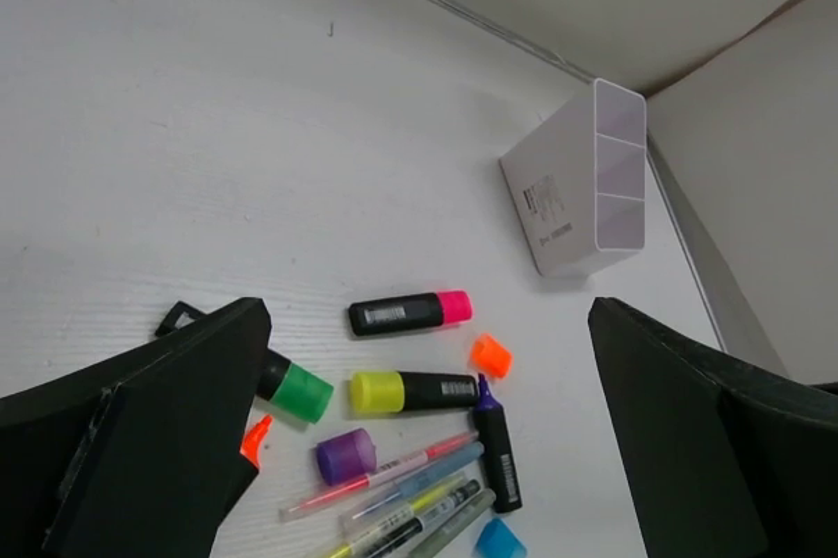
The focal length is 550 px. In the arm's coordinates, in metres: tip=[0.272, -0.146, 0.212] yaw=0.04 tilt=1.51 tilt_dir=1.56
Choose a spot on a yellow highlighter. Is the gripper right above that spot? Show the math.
Yellow highlighter: at (409, 511)
Where the gripper would land: (196, 456)
Error right in the image ≈ 0.134 m
Error up in the image ≈ -0.014 m
Image right, in the arm's axes = (cos(yaw), sin(yaw)) = (cos(0.04), sin(0.04)) = (0.999, 0.040)
Image up, in the arm's axes = (-sin(yaw), cos(yaw)) = (-0.040, 0.999)
Move = error right × image right + error up × image up = 0.134 × (0.999, 0.040) + (-0.014) × (-0.040, 0.999) = (0.134, -0.009) m
Target = tip + move = (0.272, -0.146) + (0.134, -0.009) = (0.406, -0.155) m
Distance to move = √(0.134² + (-0.009)²) = 0.134 m
Lined up (within 0.02 m)? 0.134 ≥ 0.02, so no
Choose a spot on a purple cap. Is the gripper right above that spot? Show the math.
Purple cap: at (348, 455)
Where the gripper would land: (196, 456)
Error right in the image ≈ 0.081 m
Error up in the image ≈ 0.010 m
Image right, in the arm's axes = (cos(yaw), sin(yaw)) = (cos(0.04), sin(0.04)) = (0.999, 0.040)
Image up, in the arm's axes = (-sin(yaw), cos(yaw)) = (-0.040, 0.999)
Move = error right × image right + error up × image up = 0.081 × (0.999, 0.040) + 0.010 × (-0.040, 0.999) = (0.081, 0.013) m
Target = tip + move = (0.272, -0.146) + (0.081, 0.013) = (0.353, -0.133) m
Distance to move = √(0.081² + 0.013²) = 0.082 m
Lined up (within 0.02 m)? 0.082 ≥ 0.02, so no
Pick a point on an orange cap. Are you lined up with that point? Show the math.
Orange cap: at (492, 358)
Where the gripper would land: (196, 456)
Error right in the image ≈ 0.202 m
Error up in the image ≈ 0.103 m
Image right, in the arm's axes = (cos(yaw), sin(yaw)) = (cos(0.04), sin(0.04)) = (0.999, 0.040)
Image up, in the arm's axes = (-sin(yaw), cos(yaw)) = (-0.040, 0.999)
Move = error right × image right + error up × image up = 0.202 × (0.999, 0.040) + 0.103 × (-0.040, 0.999) = (0.198, 0.111) m
Target = tip + move = (0.272, -0.146) + (0.198, 0.111) = (0.470, -0.035) m
Distance to move = √(0.198² + 0.111²) = 0.227 m
Lined up (within 0.02 m)? 0.227 ≥ 0.02, so no
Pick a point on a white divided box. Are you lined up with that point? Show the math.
White divided box: at (576, 175)
Where the gripper would land: (196, 456)
Error right in the image ≈ 0.249 m
Error up in the image ≈ 0.270 m
Image right, in the arm's axes = (cos(yaw), sin(yaw)) = (cos(0.04), sin(0.04)) = (0.999, 0.040)
Image up, in the arm's axes = (-sin(yaw), cos(yaw)) = (-0.040, 0.999)
Move = error right × image right + error up × image up = 0.249 × (0.999, 0.040) + 0.270 × (-0.040, 0.999) = (0.238, 0.280) m
Target = tip + move = (0.272, -0.146) + (0.238, 0.280) = (0.510, 0.134) m
Distance to move = √(0.238² + 0.280²) = 0.367 m
Lined up (within 0.02 m)? 0.367 ≥ 0.02, so no
